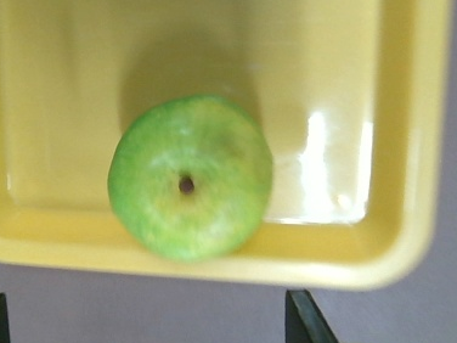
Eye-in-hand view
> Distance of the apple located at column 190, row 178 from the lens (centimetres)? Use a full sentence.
Looking through the camera, the apple located at column 190, row 178 is about 19.6 cm away.
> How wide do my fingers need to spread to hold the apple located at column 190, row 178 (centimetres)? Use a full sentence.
The span of the apple located at column 190, row 178 from edge to edge is 7.4 cm.
